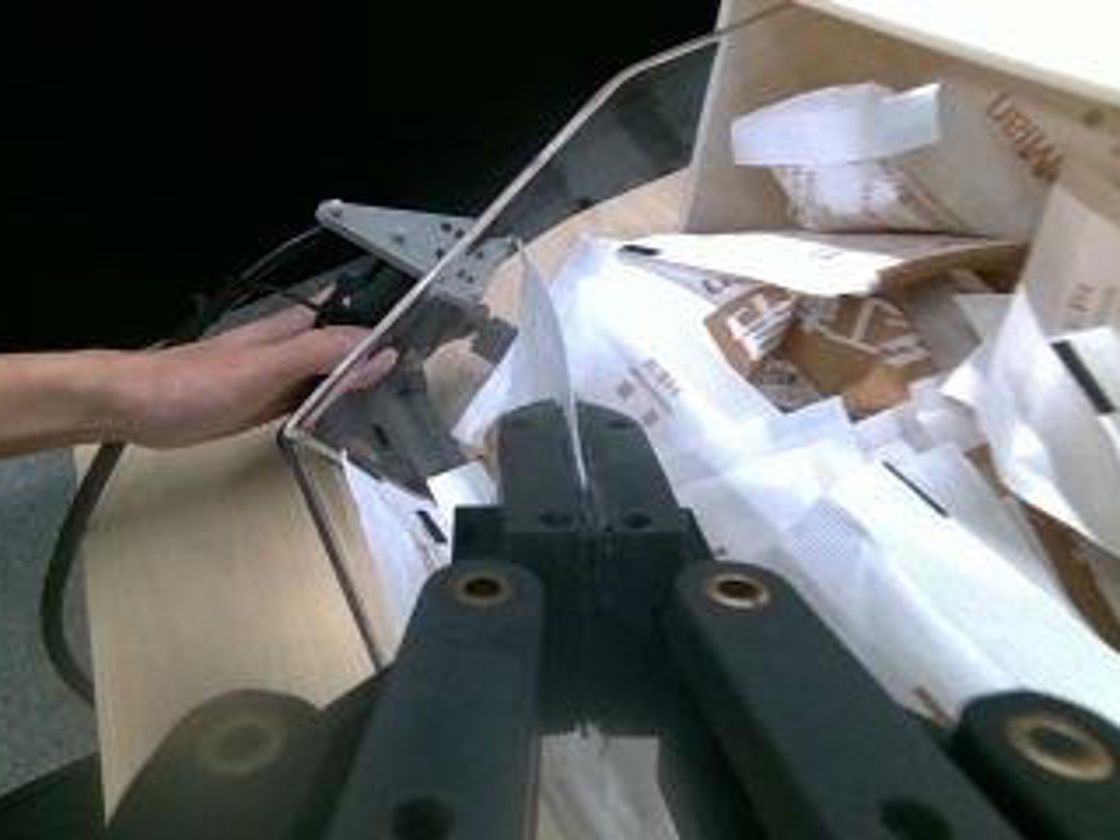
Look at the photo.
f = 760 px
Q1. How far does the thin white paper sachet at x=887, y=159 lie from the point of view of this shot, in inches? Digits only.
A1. 4.8

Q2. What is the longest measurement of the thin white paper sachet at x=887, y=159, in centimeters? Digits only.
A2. 4.9

